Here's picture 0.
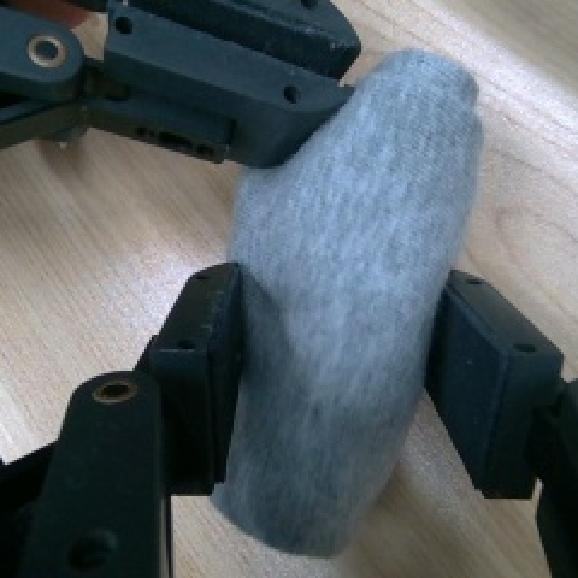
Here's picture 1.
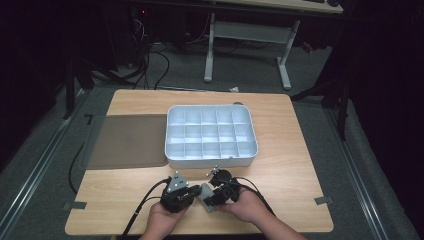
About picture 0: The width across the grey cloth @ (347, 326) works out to 3.1 cm.
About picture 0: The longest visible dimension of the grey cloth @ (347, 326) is 7.8 cm.
